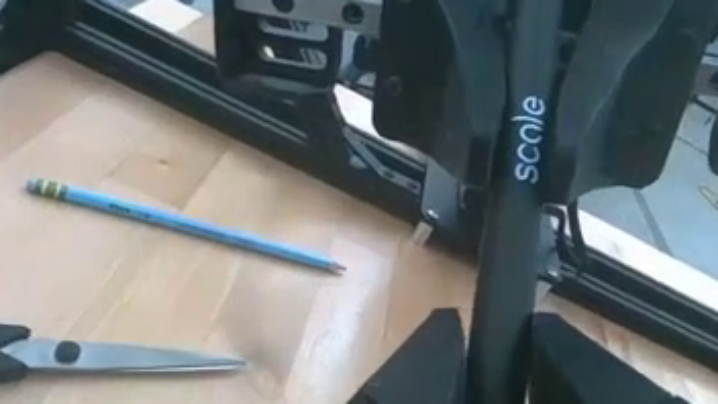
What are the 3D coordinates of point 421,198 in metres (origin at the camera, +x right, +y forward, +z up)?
(0.049, 0.511, 0.002)

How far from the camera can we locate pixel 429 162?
56.4cm

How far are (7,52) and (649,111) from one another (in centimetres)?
42.9

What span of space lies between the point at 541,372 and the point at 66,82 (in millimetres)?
453

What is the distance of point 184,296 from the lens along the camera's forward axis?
14.07 inches

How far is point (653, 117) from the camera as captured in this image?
6.31 inches

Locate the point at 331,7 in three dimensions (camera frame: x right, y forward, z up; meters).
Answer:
(-0.007, 0.185, 0.053)

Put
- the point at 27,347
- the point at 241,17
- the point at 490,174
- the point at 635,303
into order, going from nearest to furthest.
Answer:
the point at 490,174
the point at 241,17
the point at 27,347
the point at 635,303

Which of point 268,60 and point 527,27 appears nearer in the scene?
point 527,27

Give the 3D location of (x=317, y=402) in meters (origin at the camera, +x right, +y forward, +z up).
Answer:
(-0.021, 0.335, -0.103)

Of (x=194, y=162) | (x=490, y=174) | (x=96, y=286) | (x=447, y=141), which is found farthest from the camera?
(x=194, y=162)

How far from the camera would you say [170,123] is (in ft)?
1.594

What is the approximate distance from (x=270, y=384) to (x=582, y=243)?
1.038ft

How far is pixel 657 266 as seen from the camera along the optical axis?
0.645m

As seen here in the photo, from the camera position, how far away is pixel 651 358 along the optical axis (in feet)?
1.681

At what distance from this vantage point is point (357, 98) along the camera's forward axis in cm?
63.4

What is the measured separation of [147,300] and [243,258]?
2.79 inches

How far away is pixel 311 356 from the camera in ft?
1.180

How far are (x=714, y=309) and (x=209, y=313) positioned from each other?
489mm

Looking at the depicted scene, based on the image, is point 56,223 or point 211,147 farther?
point 211,147

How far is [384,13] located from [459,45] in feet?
0.136

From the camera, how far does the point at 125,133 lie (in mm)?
451

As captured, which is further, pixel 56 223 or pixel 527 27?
pixel 56 223
